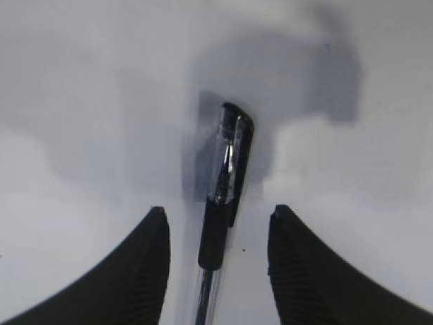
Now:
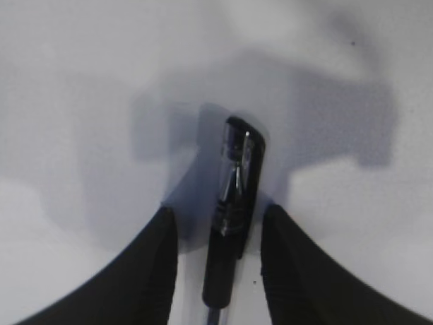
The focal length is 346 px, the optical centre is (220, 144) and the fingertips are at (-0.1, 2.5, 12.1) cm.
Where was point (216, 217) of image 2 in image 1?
[212, 188]
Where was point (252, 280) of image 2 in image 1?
[242, 248]
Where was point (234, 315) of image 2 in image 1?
[226, 279]
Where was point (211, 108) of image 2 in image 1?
[209, 95]
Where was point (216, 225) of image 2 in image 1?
[211, 195]
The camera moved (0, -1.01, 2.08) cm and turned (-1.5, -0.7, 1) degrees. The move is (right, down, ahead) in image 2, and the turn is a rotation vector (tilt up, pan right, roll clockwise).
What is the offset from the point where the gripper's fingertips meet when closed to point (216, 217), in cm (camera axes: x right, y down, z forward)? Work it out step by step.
In image 1: (212, 188)
Lens distortion: small
Corrected for the turn = (212, 188) rotated by (1.5, 0.7, -1) degrees = (217, 179)
Shift in y = 179 - 217 = -38 px
Pixels from centre = 179 - 144 = 35 px
Depth = (focal length · move down - pixels from centre · move ahead) / shift = (346 · (-1.01) - 35 · 2.08) / (-38) = (-349.46 - 72.8) / (-38) = -422.26 / (-38) = 11.1 cm
Right of the camera = (x - centre x) · depth / focal length = (216 - 220) · 11.1 / 346 = -0.1 cm
Down from the camera = (y - centre y) · depth / focal length = (217 - 144) · 11.1 / 346 = 2.3 cm
Offset = (right, down, depth) - fingertips = (-0.1, 2.3, 11.1) - (-0.1, 2.5, 12.1) = (0.0, -0.2, -1.0) cm
Between the fingers? yes
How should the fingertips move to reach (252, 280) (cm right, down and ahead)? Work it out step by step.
In image 1: (242, 248)
Lens distortion: small
Corrected for the turn = (242, 248) rotated by (1.5, 0.7, -1) degrees = (248, 238)
Shift in y = 238 - 280 = -42 px
Pixels from centre = 238 - 144 = 94 px
Depth = (focal length · move down - pixels from centre · move ahead) / shift = (346 · (-1.01) - 94 · 2.08) / (-42) = (-349.46 - 195.52) / (-42) = -544.98 / (-42) = 13.0 cm
Right of the camera = (x - centre x) · depth / focal length = (252 - 220) · 13.0 / 346 = 1.2 cm
Down from the camera = (y - centre y) · depth / focal length = (280 - 144) · 13.0 / 346 = 5.1 cm
Offset = (right, down, depth) - fingertips = (1.2, 5.1, 13.0) - (-0.1, 2.5, 12.1) = (1.3, 2.6, 0.9) cm
Between the fingers? no
